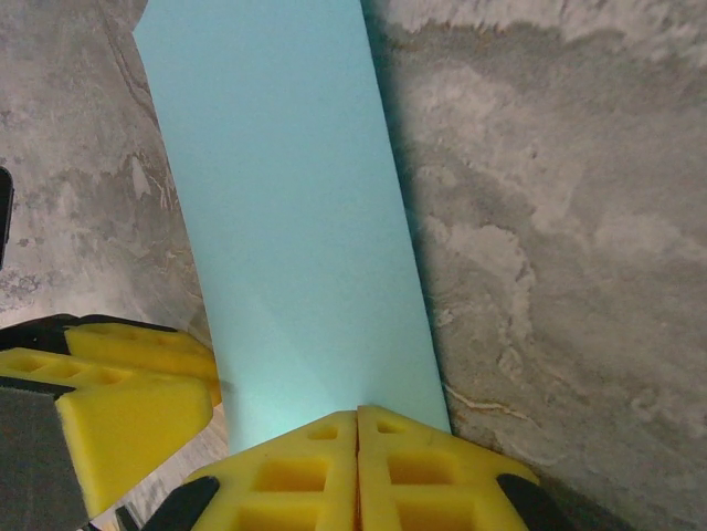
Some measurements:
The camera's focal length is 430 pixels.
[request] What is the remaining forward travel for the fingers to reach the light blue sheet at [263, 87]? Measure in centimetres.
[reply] 3 cm along the approach axis.
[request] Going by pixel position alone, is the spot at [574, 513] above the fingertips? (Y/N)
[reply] N.
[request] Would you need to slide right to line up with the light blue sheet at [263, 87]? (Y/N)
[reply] N
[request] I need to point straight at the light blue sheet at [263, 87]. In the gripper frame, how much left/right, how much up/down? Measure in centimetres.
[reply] Go 2 cm to the left and 7 cm up.
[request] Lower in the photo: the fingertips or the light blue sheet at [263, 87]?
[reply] In the photo, the fingertips appear lower than the light blue sheet at [263, 87].
